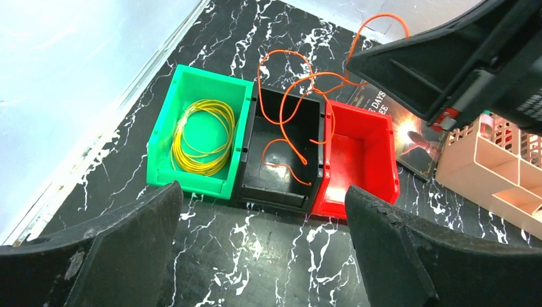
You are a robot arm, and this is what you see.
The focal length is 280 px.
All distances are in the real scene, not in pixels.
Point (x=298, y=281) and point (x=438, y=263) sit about 36.7 centimetres from each other.
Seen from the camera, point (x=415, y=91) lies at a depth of 21.5 centimetres.
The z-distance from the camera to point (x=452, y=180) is 50.8 centimetres.
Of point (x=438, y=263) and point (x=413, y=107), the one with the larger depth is point (x=413, y=107).
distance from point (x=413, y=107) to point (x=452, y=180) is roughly 38.1 centimetres
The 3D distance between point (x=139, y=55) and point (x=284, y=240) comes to 41.7 centimetres.
